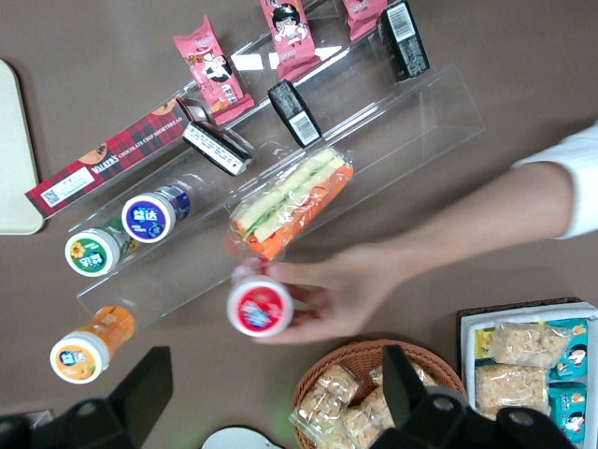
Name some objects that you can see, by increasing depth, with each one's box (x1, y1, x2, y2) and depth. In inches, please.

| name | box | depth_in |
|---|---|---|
| wrapped sandwich | [231, 147, 353, 260] | 12.6 |
| black small box | [377, 1, 430, 81] | 14.4 |
| orange bottle | [50, 306, 135, 384] | 14.6 |
| black small box | [268, 80, 321, 148] | 15.4 |
| black small box | [183, 122, 252, 176] | 15.9 |
| red plaid box | [25, 99, 193, 219] | 16.8 |
| pink snack packet | [260, 0, 321, 80] | 17.4 |
| pink snack packet | [173, 16, 254, 125] | 17.6 |
| clear acrylic shelf | [78, 34, 484, 329] | 20.9 |
| teal snack packet | [548, 319, 588, 381] | 22.9 |
| teal snack packet | [548, 383, 587, 443] | 23.6 |
| brown wicker basket | [292, 340, 465, 449] | 24.1 |

